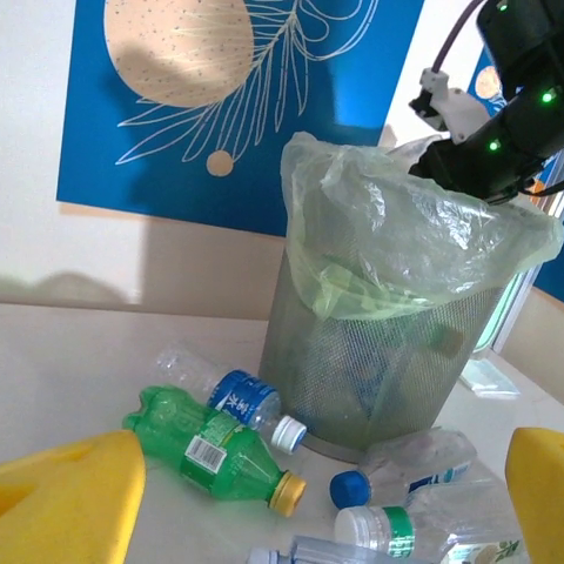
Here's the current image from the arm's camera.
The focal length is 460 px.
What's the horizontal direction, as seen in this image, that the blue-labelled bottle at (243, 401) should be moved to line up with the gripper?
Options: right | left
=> right
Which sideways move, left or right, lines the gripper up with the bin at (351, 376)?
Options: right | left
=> right
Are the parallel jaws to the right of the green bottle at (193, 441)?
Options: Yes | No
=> Yes
